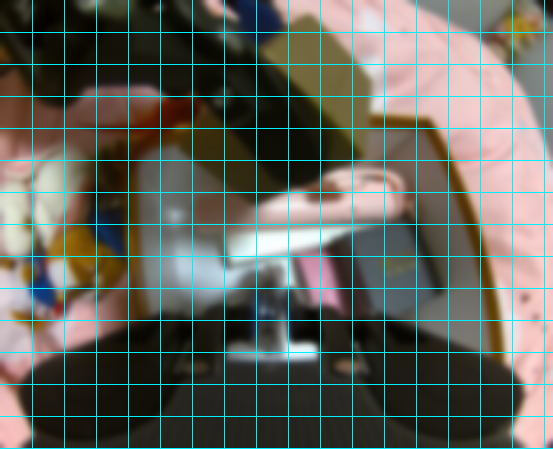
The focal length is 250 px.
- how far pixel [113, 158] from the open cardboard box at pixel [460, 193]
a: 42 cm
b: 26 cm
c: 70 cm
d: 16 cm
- b
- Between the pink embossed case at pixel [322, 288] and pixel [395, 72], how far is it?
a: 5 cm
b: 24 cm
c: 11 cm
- b
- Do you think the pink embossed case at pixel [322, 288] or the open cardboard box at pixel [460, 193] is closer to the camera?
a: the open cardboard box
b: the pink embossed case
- a
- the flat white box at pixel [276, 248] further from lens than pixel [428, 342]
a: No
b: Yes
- b
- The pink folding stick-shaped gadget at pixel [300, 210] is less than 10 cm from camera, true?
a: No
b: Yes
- a
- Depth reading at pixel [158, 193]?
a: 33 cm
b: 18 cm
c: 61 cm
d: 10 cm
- b
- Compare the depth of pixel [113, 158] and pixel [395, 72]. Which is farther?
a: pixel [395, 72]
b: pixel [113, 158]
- a
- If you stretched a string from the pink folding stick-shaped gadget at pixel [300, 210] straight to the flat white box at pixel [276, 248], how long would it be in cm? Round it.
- 3 cm
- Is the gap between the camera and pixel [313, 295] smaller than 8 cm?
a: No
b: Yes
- a
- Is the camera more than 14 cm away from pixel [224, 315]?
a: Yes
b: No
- b
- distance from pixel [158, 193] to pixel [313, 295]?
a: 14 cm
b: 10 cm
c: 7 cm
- a
